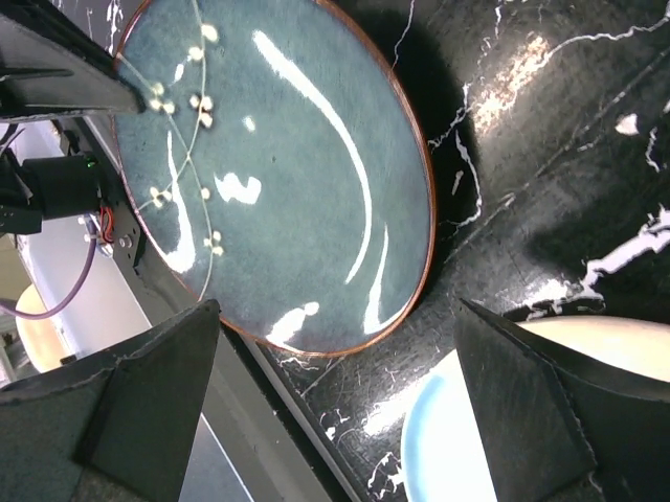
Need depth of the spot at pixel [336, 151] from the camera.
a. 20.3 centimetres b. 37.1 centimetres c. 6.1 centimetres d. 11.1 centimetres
a

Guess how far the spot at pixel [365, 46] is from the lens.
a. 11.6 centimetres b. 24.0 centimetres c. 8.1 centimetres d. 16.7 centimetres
d

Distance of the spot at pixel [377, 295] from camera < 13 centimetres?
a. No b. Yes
a

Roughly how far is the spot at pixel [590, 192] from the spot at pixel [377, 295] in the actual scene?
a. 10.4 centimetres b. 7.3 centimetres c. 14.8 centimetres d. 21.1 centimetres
a

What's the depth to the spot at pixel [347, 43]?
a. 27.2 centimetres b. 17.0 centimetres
b

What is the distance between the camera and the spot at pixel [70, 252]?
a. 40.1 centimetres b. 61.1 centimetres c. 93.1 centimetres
b

